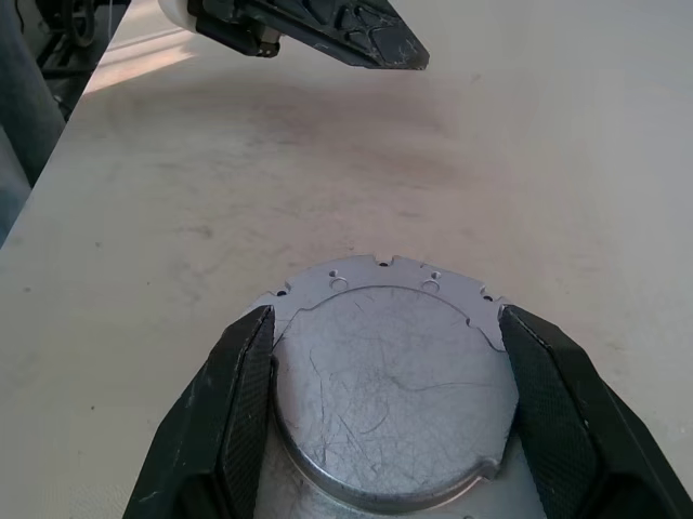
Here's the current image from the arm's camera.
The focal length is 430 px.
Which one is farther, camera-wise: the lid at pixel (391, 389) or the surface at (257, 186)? surface at (257, 186)
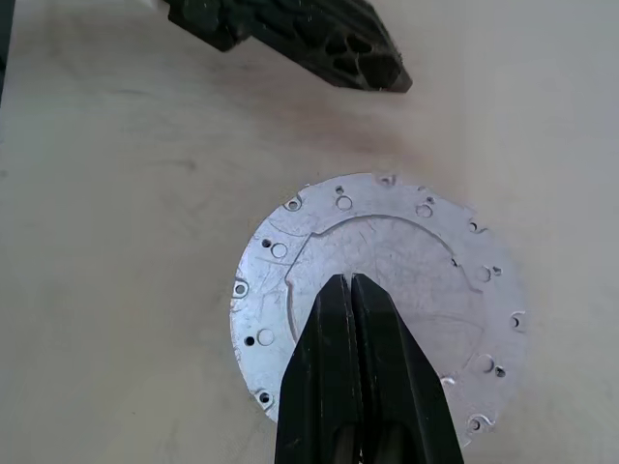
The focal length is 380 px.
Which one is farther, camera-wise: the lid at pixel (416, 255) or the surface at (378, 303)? lid at pixel (416, 255)
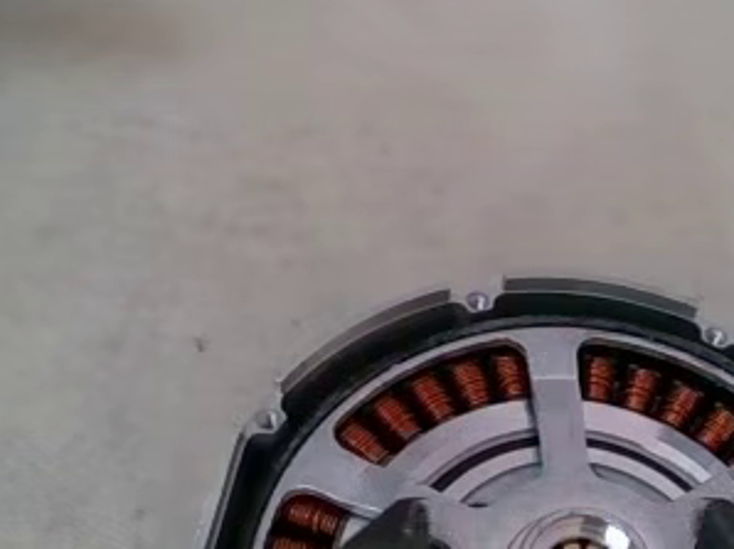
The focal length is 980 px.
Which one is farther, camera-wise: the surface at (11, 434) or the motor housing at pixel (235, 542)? surface at (11, 434)
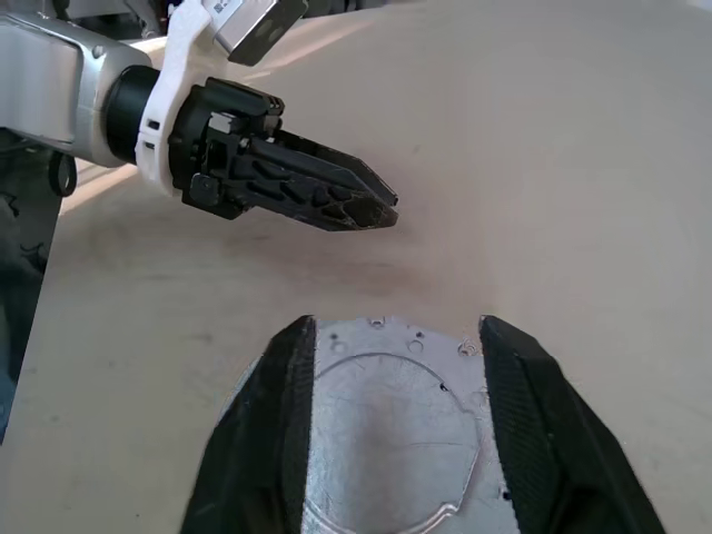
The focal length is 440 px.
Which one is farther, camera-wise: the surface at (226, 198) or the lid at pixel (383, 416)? surface at (226, 198)
